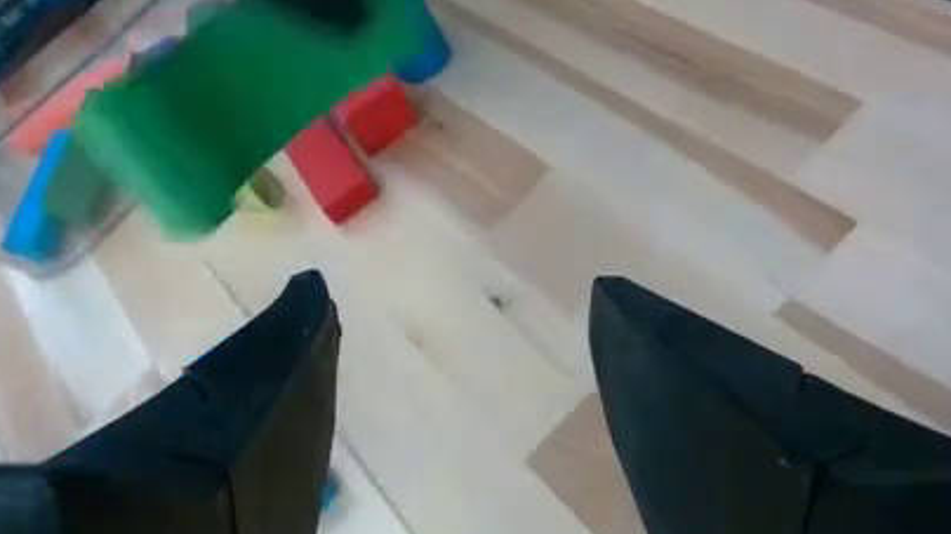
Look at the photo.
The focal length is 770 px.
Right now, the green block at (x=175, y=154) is 65mm from the gripper tips.
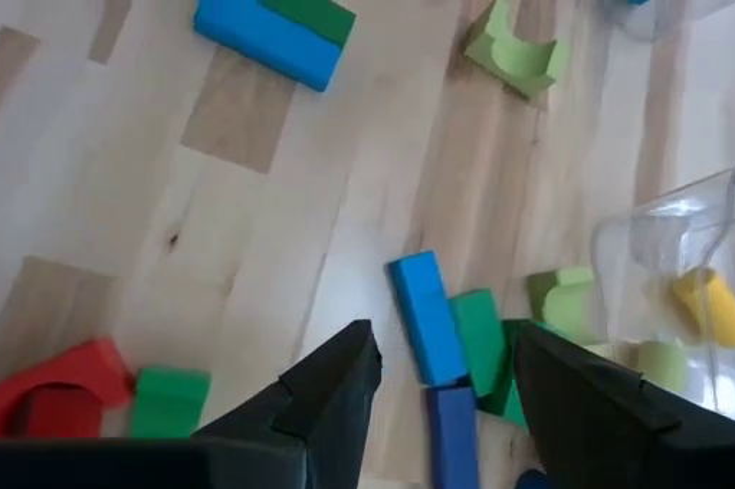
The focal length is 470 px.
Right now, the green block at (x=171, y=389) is 151mm from the gripper tips.
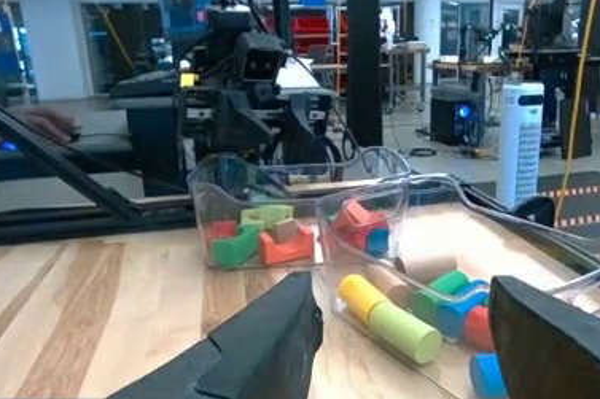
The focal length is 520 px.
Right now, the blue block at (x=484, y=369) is 284mm from the gripper tips.
